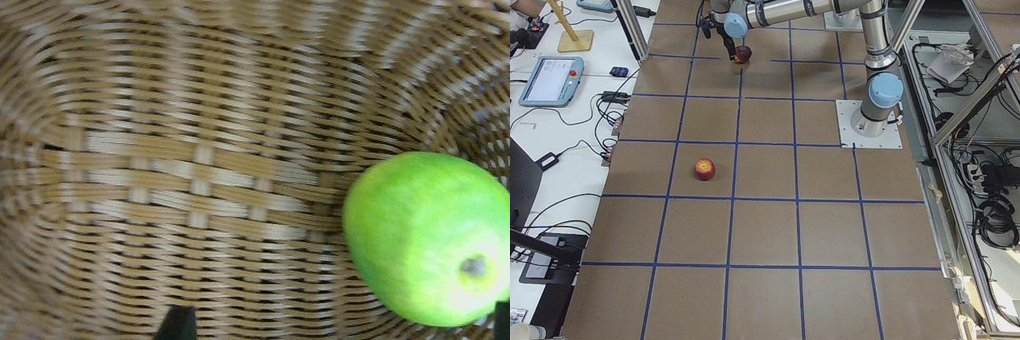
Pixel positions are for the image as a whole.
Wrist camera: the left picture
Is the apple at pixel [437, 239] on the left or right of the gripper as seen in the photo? right
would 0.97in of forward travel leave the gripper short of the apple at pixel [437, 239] yes
